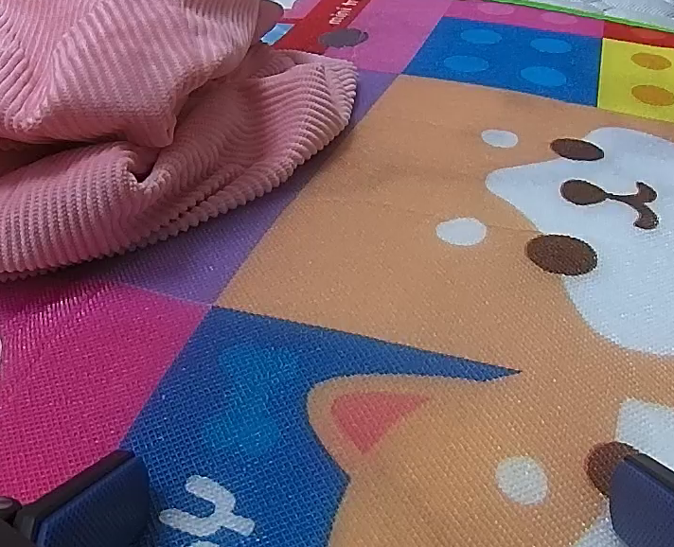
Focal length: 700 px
The depth at the point at (325, 208) is two hundred forty millimetres.
In camera coordinates, the point at (650, 432) has a depth of one hundred fifty-five millimetres.
The distance of the point at (325, 208) from the point at (192, 317) is about sixty-six millimetres.
In the comparison between the point at (283, 105) and the point at (566, 441), the closer to the camera is the point at (566, 441).
The point at (192, 317) is at a depth of one hundred ninety-seven millimetres.
